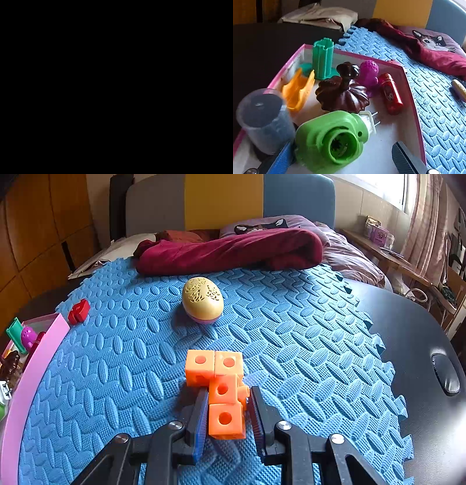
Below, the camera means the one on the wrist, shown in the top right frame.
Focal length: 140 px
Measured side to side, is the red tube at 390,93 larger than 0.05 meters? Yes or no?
No.

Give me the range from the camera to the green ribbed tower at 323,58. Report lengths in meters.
0.196

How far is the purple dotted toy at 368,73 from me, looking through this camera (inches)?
8.0

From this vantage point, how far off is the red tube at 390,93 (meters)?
0.202

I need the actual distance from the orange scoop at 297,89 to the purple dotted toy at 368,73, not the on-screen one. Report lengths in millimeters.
101

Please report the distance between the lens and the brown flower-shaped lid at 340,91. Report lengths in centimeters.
16.1

